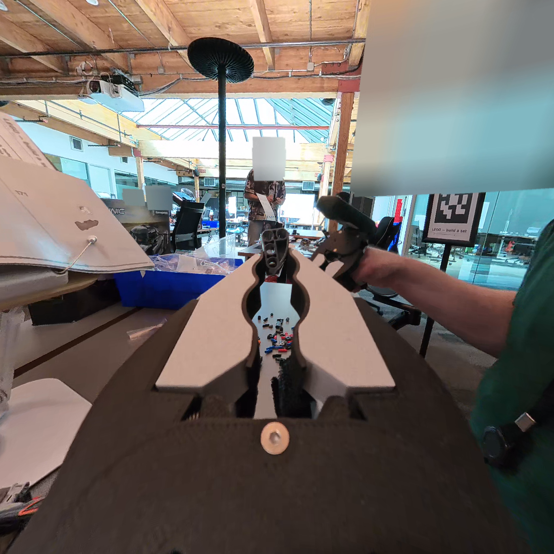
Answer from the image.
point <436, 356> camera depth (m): 1.8
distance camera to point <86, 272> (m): 0.3
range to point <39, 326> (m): 0.5
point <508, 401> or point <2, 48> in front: point <508, 401>
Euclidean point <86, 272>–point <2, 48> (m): 6.8
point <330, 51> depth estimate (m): 3.5
